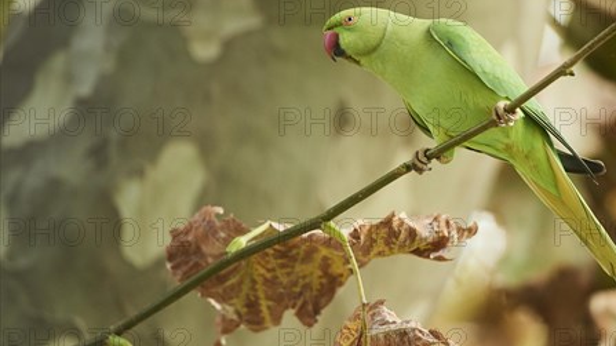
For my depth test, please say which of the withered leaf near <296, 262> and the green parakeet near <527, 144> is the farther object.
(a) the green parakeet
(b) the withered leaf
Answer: (a)
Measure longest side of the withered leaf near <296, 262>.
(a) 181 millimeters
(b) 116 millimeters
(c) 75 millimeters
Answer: (a)
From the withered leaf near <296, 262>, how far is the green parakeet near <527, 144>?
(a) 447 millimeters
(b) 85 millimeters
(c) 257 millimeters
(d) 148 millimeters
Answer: (c)
